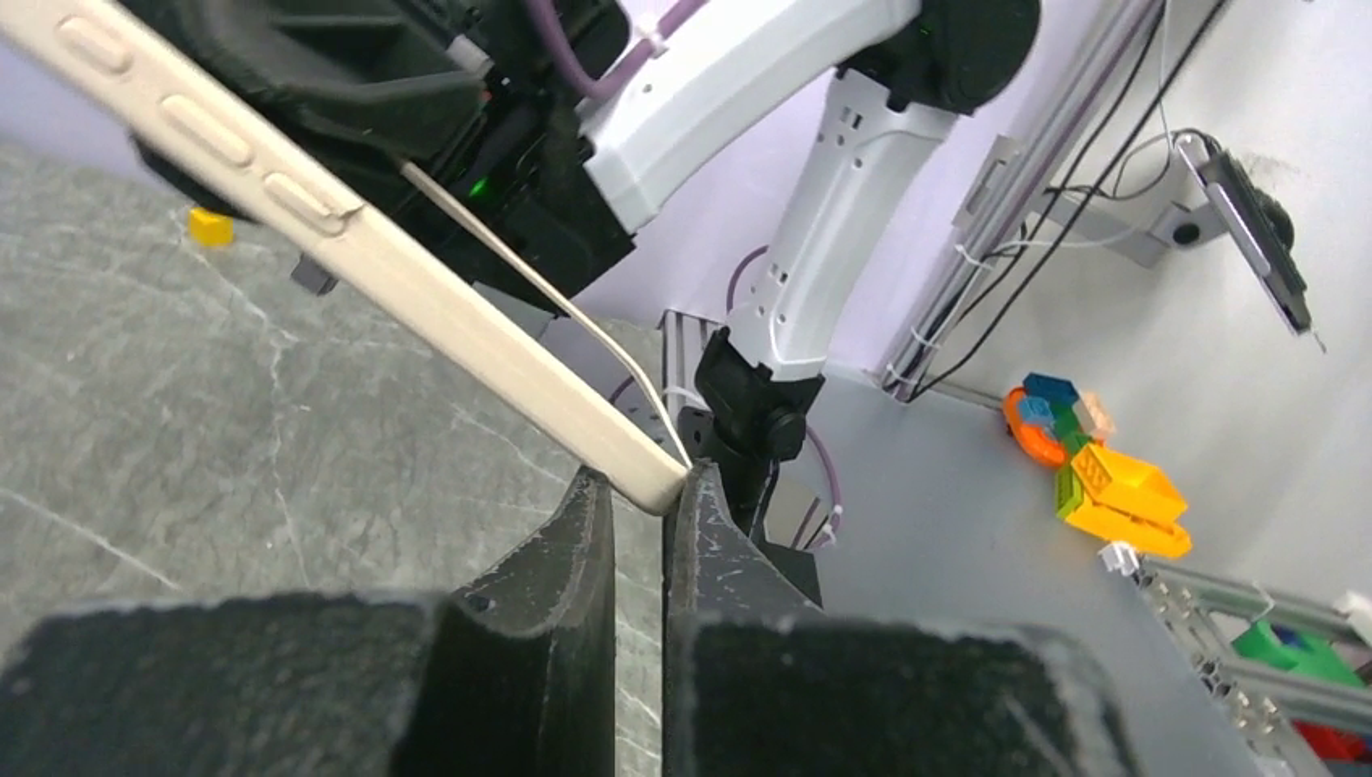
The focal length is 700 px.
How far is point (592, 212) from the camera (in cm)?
30.5
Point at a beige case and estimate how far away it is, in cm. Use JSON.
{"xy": [83, 36], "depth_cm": 8.8}
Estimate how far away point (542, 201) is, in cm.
28.8
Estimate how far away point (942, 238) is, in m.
0.783
